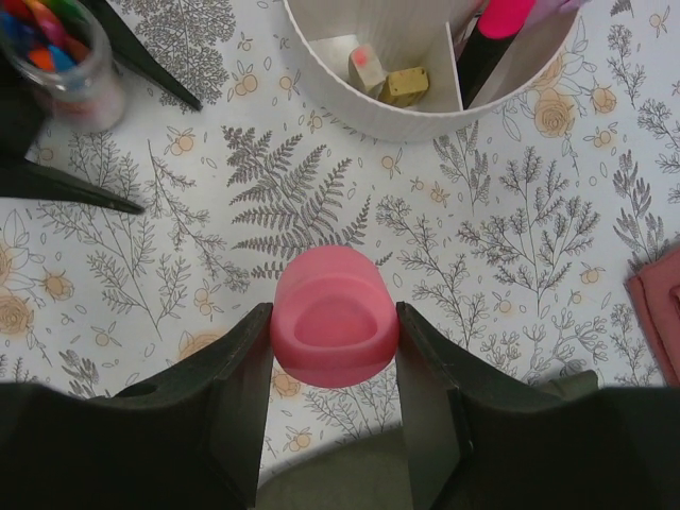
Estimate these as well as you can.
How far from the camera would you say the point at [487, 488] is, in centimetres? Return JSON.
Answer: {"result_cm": 6.1}
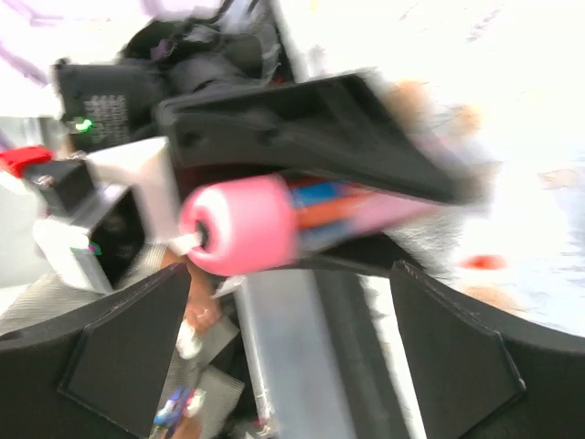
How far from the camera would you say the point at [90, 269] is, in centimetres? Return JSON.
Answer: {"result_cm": 15.9}
